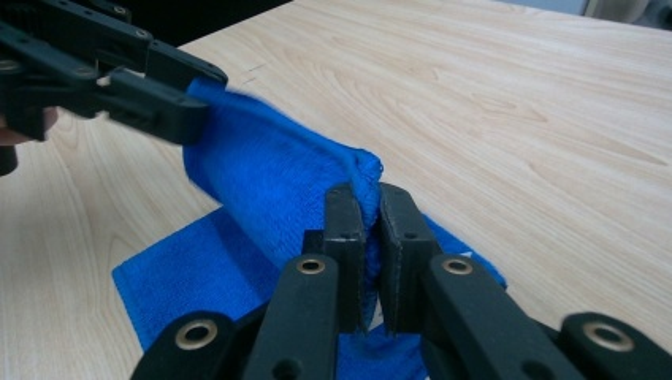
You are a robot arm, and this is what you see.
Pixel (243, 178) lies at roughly 132 mm from the camera.
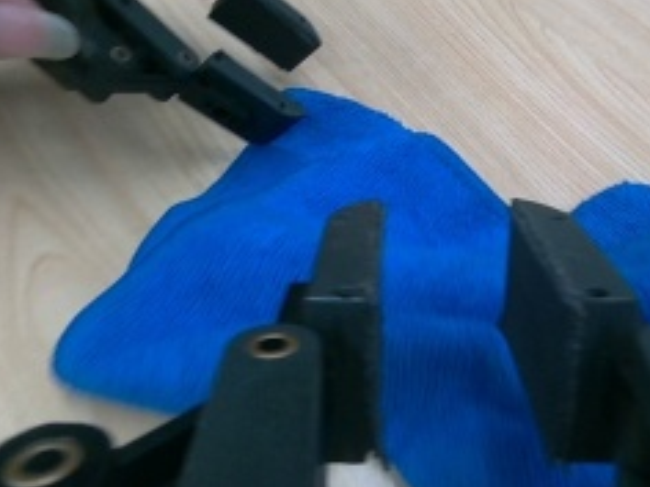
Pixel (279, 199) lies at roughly 205 mm from the camera.
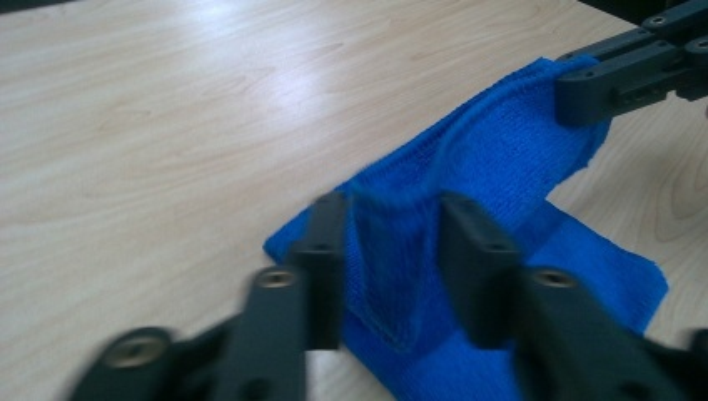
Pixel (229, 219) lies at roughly 198 mm from the camera.
